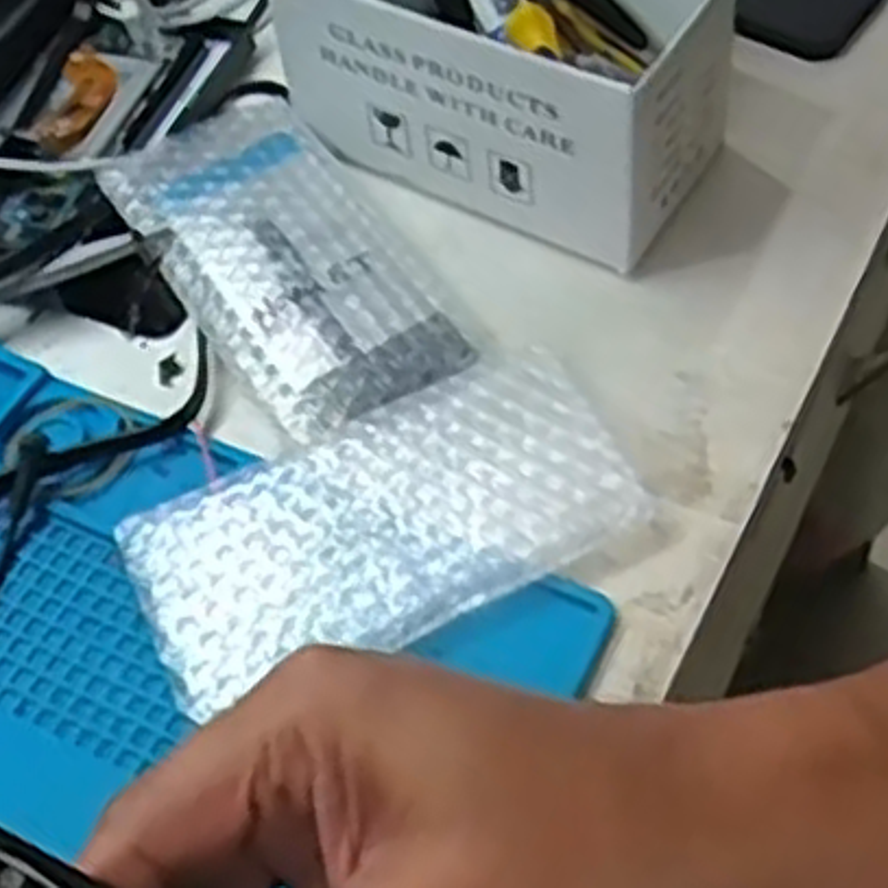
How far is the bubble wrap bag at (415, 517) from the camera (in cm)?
46.7
